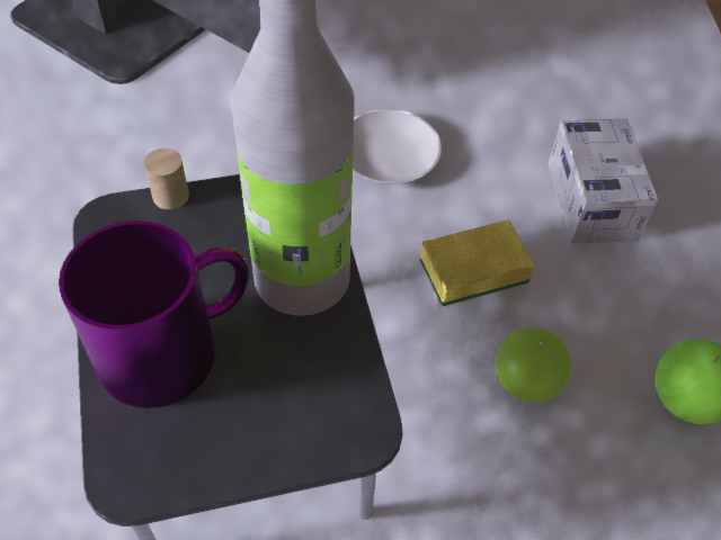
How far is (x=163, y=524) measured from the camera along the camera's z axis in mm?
707

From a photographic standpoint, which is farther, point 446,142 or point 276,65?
point 446,142

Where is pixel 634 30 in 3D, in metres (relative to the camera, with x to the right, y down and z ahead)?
(0.369, -0.322, 1.118)

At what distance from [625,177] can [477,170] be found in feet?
0.562

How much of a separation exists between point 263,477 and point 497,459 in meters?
0.268

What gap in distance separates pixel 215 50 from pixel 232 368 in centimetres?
58.8

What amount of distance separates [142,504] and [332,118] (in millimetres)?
281

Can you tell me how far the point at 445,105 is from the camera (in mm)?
1022

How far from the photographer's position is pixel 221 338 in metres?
0.627

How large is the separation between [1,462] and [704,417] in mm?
622

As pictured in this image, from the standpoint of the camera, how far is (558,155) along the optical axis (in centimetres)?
92.8

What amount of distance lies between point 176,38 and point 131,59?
0.065 metres

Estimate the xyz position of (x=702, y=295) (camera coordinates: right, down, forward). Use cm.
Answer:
(35.5, 2.6, 86.3)

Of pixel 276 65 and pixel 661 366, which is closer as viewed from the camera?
pixel 276 65

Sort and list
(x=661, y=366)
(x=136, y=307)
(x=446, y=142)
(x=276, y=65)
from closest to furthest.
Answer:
(x=276, y=65)
(x=136, y=307)
(x=661, y=366)
(x=446, y=142)

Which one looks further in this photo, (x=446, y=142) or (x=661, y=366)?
(x=446, y=142)

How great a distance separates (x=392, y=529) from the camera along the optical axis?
71.0cm

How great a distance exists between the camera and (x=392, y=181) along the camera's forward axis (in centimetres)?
93.0

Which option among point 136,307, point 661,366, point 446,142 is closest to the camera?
point 136,307

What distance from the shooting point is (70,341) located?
811 mm

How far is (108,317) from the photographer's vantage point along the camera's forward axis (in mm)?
612

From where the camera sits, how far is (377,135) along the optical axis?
98.2 centimetres

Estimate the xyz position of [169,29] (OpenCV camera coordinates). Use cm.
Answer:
(-24.6, -31.0, 107.7)
